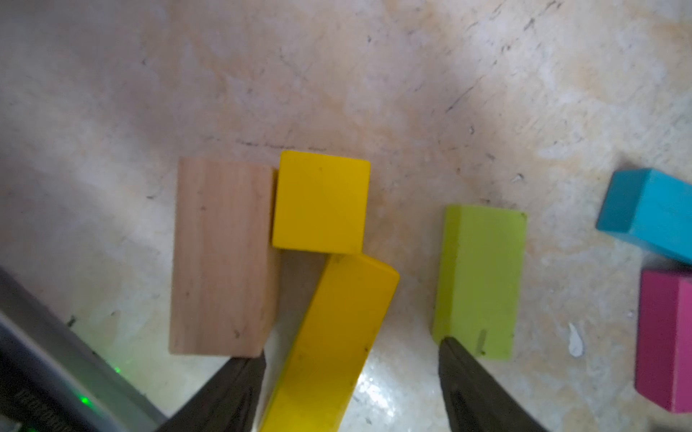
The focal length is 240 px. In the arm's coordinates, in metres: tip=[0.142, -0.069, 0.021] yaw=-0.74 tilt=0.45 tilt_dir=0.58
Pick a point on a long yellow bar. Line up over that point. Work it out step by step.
Long yellow bar: at (347, 300)
Going straight down, the gripper lands at: (349, 348)
Gap right in the image: about -0.001 m
Gap up in the image: about 0.018 m
Image right, in the arm's axes = (cos(yaw), sin(yaw)) = (cos(-0.74), sin(-0.74)) = (0.738, -0.674)
Image up, in the arm's axes = (-sin(yaw), cos(yaw)) = (0.674, 0.738)
Move = gap right * image right + gap up * image up = -0.001 * (0.738, -0.674) + 0.018 * (0.674, 0.738) = (0.011, 0.014) m
Goal = tip + move = (0.142, -0.069) + (0.011, 0.014) = (0.153, -0.055) m
Length of the move = sqrt(0.011^2 + 0.014^2) = 0.018 m
Lined up before the move (within 0.02 m)? 0.018 < 0.02, so yes
